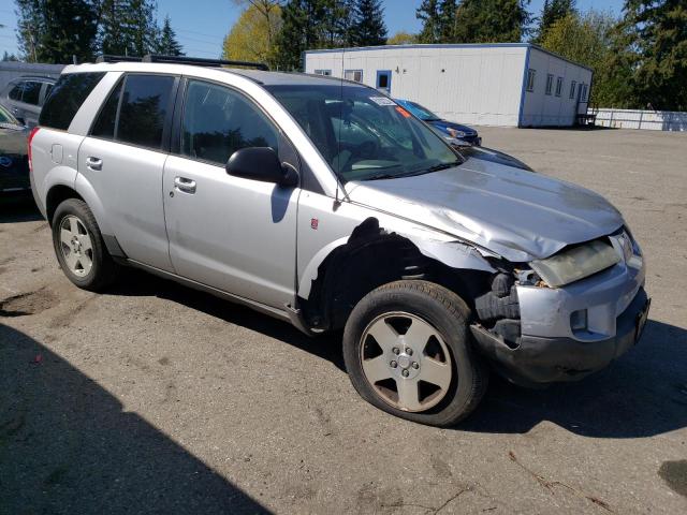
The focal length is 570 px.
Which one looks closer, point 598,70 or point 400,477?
point 400,477

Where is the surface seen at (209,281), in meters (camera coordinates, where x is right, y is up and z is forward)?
(-0.92, -0.17, 3.95)

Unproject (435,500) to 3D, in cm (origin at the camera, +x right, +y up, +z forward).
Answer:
(41, -110, 259)

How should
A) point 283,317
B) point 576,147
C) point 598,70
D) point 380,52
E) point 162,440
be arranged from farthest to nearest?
point 598,70, point 380,52, point 576,147, point 283,317, point 162,440

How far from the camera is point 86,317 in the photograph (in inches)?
175

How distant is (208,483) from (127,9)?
74509 mm

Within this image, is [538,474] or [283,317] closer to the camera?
[538,474]

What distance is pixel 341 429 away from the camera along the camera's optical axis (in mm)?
3115

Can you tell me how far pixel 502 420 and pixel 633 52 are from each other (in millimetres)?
55810

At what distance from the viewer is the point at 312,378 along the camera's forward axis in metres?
3.66

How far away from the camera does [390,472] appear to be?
277 centimetres

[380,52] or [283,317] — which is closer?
[283,317]

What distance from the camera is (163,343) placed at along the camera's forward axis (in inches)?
159

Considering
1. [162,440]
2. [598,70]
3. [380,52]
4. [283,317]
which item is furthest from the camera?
[598,70]

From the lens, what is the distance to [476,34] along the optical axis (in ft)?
207

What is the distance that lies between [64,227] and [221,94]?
6.74 ft

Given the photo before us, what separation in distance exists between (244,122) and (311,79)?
0.76 metres

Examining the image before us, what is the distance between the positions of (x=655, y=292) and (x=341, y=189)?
3.59 metres

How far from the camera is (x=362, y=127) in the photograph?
3887 millimetres

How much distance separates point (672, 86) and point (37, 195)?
56.1m

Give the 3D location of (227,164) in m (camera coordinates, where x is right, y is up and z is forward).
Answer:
(-0.69, 0.55, 3.39)

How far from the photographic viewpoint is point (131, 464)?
278 centimetres

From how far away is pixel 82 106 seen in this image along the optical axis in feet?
15.4
